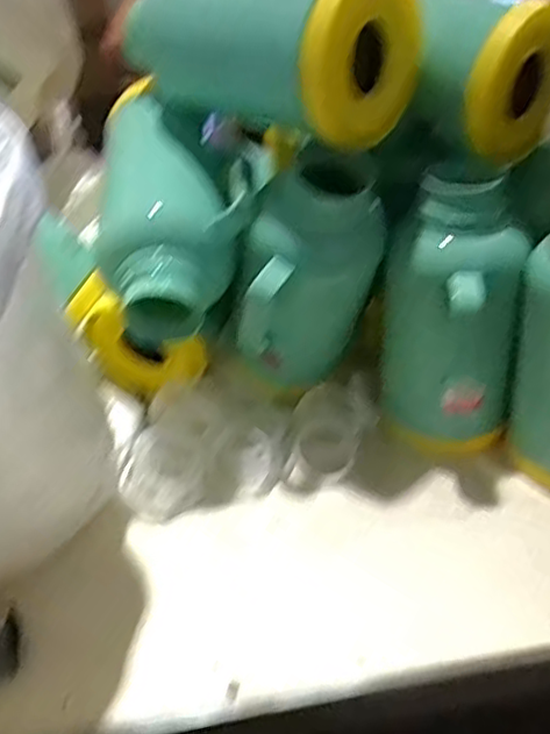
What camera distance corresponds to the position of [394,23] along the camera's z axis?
57.9 centimetres

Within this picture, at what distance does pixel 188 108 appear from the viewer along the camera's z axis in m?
0.699

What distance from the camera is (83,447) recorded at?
2.058 ft

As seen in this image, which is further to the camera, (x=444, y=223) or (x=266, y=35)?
(x=444, y=223)

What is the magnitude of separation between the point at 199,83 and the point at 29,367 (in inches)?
12.46

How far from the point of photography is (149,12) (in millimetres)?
649

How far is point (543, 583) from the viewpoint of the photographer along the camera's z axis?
67.6 centimetres

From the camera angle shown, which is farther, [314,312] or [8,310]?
[314,312]

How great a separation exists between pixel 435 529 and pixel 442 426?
0.113 meters

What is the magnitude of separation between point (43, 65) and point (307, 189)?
63.1 cm

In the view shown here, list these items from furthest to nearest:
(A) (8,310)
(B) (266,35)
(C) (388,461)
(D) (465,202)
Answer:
(C) (388,461) > (D) (465,202) > (B) (266,35) > (A) (8,310)

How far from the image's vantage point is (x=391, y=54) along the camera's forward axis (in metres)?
0.598

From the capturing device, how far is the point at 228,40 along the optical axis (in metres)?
0.603

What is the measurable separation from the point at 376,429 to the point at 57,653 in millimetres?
375

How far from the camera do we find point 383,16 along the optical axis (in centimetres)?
57.5

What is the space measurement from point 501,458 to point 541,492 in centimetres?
5.8

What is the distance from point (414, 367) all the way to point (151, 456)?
10.98 inches

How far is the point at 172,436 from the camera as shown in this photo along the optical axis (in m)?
0.746

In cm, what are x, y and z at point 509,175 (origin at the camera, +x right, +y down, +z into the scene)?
(21.8, -17.8, 67.4)

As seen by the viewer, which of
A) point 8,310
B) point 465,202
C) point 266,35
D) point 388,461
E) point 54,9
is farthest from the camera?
point 54,9

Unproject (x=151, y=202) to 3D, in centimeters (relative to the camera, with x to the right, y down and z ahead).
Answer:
(-11.3, -15.0, 66.1)

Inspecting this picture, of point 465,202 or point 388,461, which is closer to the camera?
point 465,202

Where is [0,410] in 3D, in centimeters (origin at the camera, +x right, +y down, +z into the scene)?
(-18.7, 2.9, 49.4)
